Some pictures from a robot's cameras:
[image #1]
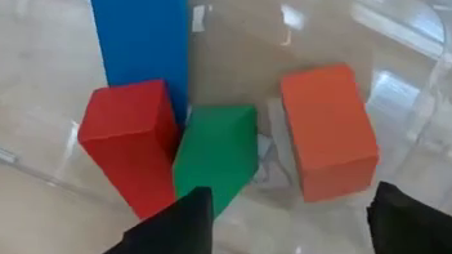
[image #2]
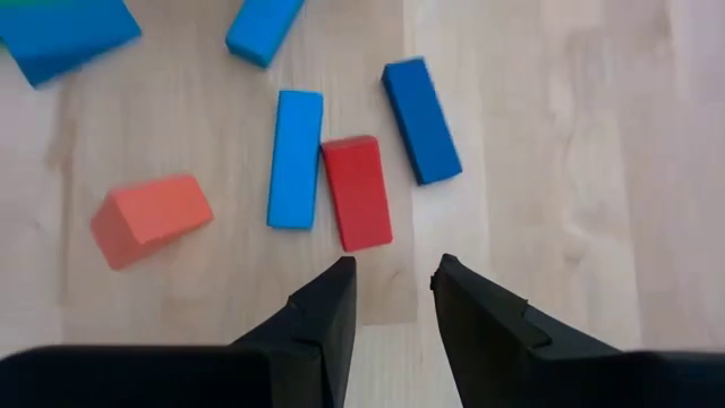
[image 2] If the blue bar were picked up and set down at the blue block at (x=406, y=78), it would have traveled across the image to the right.
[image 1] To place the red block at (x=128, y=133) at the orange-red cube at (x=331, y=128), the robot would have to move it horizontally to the right in the image.
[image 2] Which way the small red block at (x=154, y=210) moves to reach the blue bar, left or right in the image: right.
